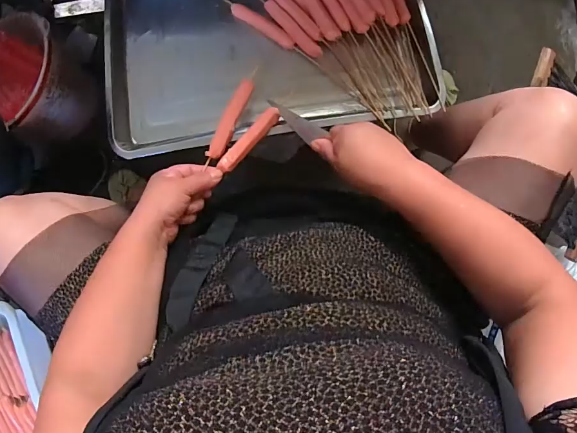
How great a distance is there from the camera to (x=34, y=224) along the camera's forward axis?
0.383 meters

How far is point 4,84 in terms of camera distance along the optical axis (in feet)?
1.821

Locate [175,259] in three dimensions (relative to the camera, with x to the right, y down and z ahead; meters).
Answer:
(-0.130, 0.050, 0.444)

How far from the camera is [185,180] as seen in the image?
466mm

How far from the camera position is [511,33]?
0.813 meters

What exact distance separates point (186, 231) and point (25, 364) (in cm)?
29.8

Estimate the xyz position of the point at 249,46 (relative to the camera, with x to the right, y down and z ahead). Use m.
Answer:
(-0.056, -0.244, 0.531)

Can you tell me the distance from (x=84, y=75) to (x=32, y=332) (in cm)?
54.7

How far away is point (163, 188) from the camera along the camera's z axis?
1.458 feet

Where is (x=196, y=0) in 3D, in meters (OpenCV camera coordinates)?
(-0.140, -0.324, 0.523)

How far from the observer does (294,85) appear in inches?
21.24

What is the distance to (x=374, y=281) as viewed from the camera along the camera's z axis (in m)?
0.352

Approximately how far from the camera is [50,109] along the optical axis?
0.631 meters

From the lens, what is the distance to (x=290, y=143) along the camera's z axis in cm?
68.8

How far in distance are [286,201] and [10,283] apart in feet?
1.270

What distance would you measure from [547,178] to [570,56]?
0.756 meters
